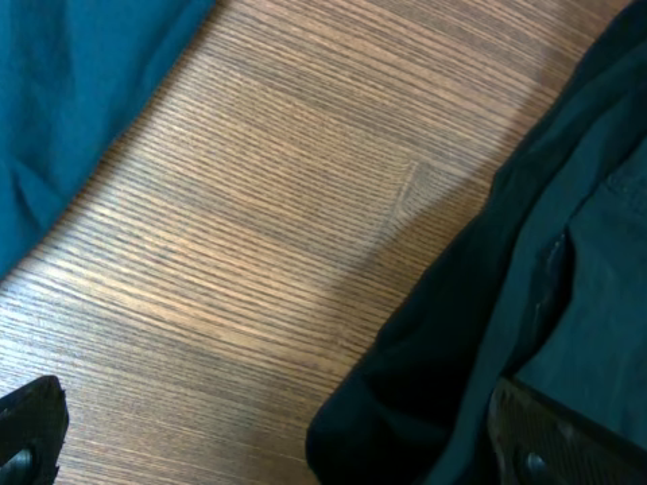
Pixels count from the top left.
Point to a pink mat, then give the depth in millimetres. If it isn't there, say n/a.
n/a

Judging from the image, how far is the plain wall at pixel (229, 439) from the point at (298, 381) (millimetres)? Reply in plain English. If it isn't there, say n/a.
n/a

